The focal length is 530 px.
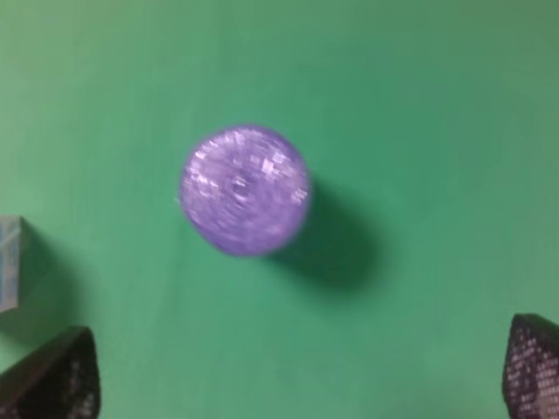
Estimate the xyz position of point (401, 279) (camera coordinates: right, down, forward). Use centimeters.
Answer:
(8.5, 4.9, 37.8)

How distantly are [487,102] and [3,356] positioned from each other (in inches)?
14.91

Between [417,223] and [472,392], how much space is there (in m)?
0.125

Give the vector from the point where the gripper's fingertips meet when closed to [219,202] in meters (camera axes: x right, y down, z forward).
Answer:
(-0.032, -0.034, 0.137)

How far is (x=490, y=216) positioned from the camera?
38.3cm

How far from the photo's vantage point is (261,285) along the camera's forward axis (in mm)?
373

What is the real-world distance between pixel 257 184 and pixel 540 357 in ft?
0.543

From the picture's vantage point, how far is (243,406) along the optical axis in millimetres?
370

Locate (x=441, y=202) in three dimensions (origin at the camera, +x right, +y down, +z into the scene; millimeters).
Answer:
(115, -6, 381)

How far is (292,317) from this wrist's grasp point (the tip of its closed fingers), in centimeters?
25.7

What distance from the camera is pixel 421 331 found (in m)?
0.378

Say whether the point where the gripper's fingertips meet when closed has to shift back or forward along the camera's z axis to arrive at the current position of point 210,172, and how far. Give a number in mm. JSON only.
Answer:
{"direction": "forward", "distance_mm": 138}

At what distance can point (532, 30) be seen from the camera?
38.8 centimetres

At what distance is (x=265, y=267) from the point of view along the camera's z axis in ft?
1.225

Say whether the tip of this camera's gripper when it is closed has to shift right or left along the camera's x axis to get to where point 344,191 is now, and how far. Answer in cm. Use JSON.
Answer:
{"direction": "right", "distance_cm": 4.3}

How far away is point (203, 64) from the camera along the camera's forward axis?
37.5 cm

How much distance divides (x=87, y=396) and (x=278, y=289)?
264 mm

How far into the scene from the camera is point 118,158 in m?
0.369

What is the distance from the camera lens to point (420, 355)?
37.7 cm

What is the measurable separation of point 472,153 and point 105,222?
0.861 feet

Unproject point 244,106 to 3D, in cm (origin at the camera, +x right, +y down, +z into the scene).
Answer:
(-2.6, -7.3, 37.6)

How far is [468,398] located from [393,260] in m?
0.110
